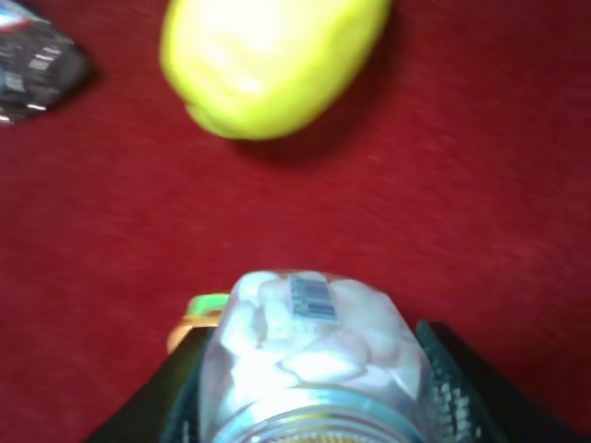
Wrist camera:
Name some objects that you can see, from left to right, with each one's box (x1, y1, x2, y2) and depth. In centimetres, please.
1. dark snack wrapper: [0, 0, 90, 125]; 19.9 cm
2. yellow lemon: [161, 0, 392, 139]; 16.3 cm
3. orange and green toy: [167, 293, 230, 353]; 21.6 cm

